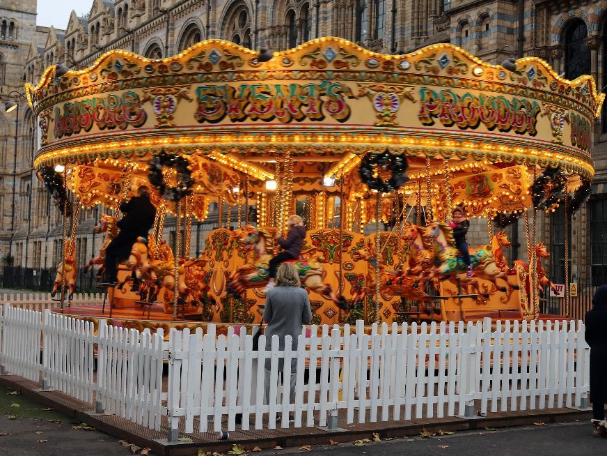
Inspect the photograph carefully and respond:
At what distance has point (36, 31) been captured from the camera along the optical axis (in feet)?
246

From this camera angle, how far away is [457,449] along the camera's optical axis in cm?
884

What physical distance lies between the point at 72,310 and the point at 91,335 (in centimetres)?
697

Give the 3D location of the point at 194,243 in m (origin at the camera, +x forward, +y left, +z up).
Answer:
(44.59, 5.69, -0.82)

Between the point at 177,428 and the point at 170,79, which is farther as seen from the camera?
the point at 170,79

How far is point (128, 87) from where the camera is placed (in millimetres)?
13061

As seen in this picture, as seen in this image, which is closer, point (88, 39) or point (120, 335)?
point (120, 335)

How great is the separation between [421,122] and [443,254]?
233 cm

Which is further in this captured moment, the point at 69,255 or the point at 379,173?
the point at 69,255

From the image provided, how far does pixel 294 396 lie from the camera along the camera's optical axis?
9902 millimetres

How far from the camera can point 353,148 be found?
12.5m

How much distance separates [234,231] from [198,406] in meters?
6.19

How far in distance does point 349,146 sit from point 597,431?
513cm

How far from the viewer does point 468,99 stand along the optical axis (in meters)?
12.9

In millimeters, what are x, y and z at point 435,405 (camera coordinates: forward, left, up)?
(10474, -1590, -2137)

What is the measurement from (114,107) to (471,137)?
5.51 m

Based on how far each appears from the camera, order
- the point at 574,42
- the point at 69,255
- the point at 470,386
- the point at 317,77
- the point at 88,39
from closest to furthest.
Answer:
the point at 470,386 → the point at 317,77 → the point at 69,255 → the point at 574,42 → the point at 88,39

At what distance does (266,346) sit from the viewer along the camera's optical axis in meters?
9.33

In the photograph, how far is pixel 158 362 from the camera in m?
8.70

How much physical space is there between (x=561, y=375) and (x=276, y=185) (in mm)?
6529

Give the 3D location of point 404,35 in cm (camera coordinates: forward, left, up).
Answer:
(3061, -359, 687)

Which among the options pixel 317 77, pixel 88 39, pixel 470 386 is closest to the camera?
pixel 470 386

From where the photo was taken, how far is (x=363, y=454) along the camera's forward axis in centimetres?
843
